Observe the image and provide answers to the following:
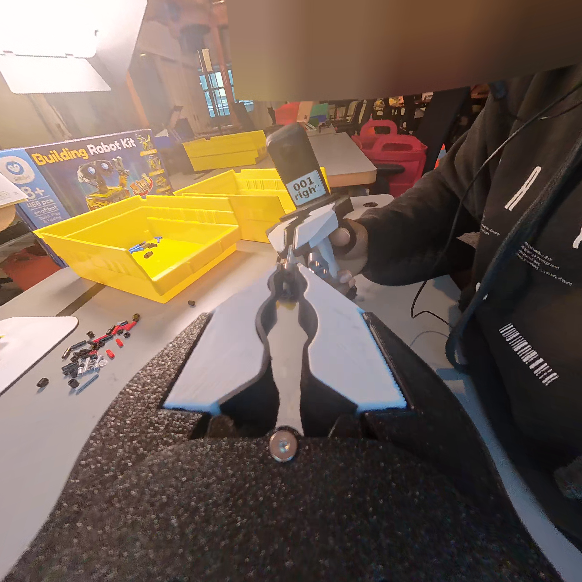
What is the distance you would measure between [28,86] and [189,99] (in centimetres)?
370.1

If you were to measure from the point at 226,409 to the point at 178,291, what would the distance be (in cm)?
37.5

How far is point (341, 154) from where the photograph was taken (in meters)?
0.91

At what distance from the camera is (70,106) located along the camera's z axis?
1.707 ft

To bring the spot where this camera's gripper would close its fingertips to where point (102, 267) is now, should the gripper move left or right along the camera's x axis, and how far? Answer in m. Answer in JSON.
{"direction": "left", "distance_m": 0.308}

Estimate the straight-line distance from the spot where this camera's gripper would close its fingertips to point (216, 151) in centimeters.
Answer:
99.6

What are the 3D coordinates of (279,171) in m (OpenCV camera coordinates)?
(-0.013, -0.135, 0.276)

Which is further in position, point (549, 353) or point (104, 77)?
point (104, 77)

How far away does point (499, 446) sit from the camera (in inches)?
7.15

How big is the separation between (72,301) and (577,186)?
2.054ft

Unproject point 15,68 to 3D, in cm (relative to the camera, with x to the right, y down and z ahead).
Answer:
(-52.9, -42.8, 47.0)

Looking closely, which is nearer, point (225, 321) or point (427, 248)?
point (225, 321)

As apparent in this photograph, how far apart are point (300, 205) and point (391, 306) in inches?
6.84

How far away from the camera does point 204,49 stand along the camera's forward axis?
13.343 ft

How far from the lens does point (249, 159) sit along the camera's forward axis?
0.95 metres

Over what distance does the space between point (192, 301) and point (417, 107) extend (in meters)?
5.33

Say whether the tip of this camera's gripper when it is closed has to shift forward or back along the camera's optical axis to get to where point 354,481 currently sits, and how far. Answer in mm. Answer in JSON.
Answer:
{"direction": "back", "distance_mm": 106}

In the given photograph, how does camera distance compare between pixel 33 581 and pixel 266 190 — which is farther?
pixel 266 190

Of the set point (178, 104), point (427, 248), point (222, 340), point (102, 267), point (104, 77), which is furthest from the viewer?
point (178, 104)

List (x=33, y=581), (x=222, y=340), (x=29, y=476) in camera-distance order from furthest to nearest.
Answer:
(x=29, y=476)
(x=222, y=340)
(x=33, y=581)

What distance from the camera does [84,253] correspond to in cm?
38.7

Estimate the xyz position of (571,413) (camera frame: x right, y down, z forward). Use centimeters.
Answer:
(16.0, 7.0, 13.9)

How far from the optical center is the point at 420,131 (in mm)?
1074

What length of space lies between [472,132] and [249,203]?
343mm

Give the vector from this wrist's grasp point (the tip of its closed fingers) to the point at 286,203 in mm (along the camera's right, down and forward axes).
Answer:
(-12, -210, 477)

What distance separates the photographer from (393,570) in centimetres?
3.8

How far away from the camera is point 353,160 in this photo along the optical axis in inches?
31.10
